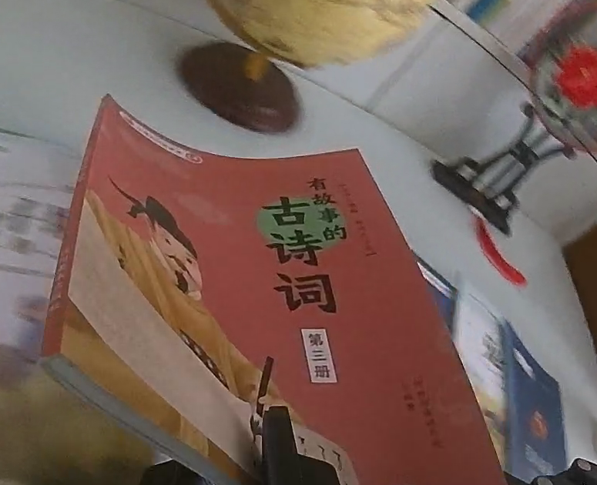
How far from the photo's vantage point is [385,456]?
0.493 feet

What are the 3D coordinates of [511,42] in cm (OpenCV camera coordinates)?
(30.4, -28.6, 58.0)

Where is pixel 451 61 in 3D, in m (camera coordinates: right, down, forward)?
(0.201, -0.237, 0.564)

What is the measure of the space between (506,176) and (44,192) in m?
0.575

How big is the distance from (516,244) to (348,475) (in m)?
0.621

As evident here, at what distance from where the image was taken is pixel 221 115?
42.6 cm

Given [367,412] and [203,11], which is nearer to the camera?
[367,412]

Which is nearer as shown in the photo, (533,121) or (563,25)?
(563,25)

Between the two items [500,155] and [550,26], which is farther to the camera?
[500,155]

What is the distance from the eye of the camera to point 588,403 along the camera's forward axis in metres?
0.557

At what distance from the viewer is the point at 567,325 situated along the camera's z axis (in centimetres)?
64.0

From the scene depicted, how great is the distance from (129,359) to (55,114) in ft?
0.968

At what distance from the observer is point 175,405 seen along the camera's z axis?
0.098m

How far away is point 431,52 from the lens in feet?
1.821

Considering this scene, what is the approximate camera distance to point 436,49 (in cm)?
55.1

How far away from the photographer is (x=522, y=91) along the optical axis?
1.937 feet

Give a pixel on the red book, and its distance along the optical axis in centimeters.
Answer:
(273, 312), 18.9 centimeters

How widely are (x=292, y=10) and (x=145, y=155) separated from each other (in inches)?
7.89
